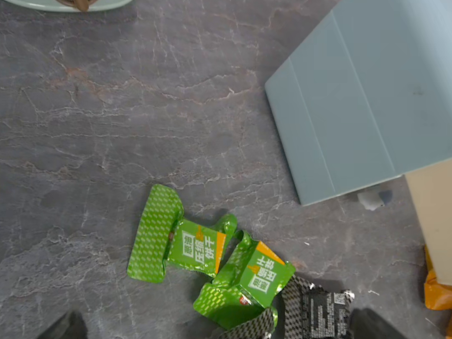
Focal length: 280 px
> Which one, the black checkered cookie packet at (313, 331) or the green cookie packet at (182, 242), is not the leftmost of the two? Format: JSON
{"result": "the black checkered cookie packet"}
> If the camera pans steadily, which direction, right or left, keeps the black checkered cookie packet at (313, 331) in view the longest? Format: JSON
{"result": "right"}
> Scanning this photo from top to bottom, which of the green cookie packet at (182, 242) or the black checkered cookie packet at (313, 331) do you reach last? Format: JSON
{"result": "the black checkered cookie packet"}
